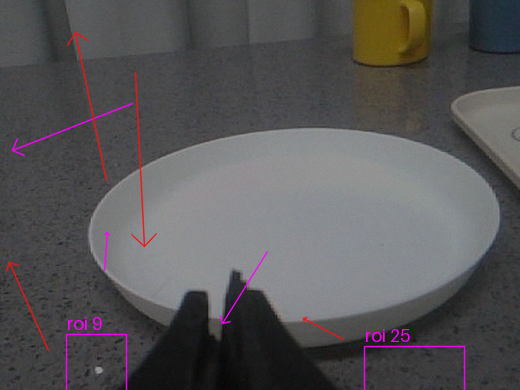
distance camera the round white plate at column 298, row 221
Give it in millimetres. 316 millimeters.
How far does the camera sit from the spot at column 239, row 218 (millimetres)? 322 millimeters.
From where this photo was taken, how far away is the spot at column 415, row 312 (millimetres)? 227 millimeters.
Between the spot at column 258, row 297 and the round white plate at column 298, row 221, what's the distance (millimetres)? 206 millimeters.
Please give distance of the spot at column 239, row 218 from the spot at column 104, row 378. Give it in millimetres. 123 millimeters.
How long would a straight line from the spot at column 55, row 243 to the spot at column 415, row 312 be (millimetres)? 184 millimeters.
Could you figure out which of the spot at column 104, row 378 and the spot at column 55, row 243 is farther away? The spot at column 55, row 243.
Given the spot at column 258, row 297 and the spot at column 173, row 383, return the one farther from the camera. The spot at column 258, row 297.
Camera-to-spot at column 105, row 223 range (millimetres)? 294 millimeters.
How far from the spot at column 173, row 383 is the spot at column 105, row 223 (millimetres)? 224 millimeters.
